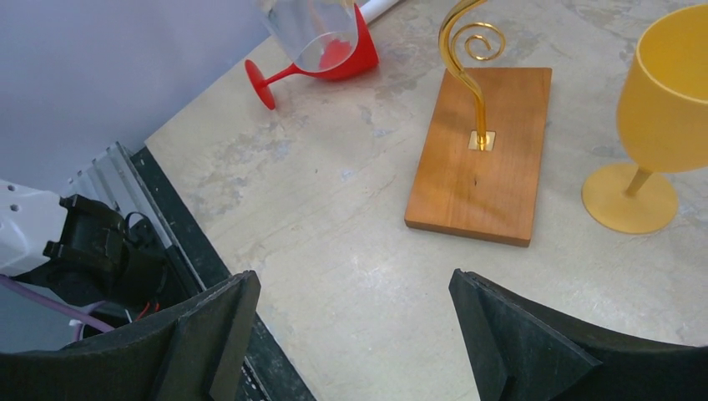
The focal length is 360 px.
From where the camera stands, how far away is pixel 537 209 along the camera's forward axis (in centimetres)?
35.4

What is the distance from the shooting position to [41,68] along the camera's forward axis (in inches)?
19.12

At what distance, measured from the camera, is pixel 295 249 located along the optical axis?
41.4 centimetres

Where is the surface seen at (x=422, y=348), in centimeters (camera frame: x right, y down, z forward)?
(5.6, 12.9, 32.6)

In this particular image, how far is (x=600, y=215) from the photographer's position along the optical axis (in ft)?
1.088

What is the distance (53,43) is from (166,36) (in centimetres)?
14.1

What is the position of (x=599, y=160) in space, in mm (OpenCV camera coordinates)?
(238, -45, 358)

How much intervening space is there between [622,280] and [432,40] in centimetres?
37.9

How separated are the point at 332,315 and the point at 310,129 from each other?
25.3 cm

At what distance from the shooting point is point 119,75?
0.548 m

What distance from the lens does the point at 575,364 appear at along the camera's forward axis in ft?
0.216

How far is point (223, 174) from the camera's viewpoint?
0.504 meters

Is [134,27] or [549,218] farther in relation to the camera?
[134,27]

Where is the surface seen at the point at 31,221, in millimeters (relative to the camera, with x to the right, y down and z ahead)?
(-269, 13, 292)

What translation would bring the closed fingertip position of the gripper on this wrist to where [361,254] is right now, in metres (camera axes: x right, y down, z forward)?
(0.002, 0.026, 0.238)

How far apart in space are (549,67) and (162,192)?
0.546m

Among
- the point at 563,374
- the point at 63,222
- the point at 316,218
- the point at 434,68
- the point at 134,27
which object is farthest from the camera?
the point at 134,27

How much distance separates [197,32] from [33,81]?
23.1 centimetres

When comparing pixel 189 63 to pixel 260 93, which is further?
pixel 189 63

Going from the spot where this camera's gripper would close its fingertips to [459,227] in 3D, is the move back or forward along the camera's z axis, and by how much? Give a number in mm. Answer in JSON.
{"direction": "forward", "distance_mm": 200}

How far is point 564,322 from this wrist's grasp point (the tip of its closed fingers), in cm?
8.0

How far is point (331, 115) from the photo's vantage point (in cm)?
49.5

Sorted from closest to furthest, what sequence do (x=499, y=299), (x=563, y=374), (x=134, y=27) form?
(x=563, y=374) < (x=499, y=299) < (x=134, y=27)

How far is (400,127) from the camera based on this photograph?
0.451 meters

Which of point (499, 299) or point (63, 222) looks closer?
point (499, 299)

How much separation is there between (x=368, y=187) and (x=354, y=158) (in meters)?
0.049

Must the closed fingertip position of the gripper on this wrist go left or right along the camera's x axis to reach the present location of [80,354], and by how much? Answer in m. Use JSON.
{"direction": "left", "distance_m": 0.043}
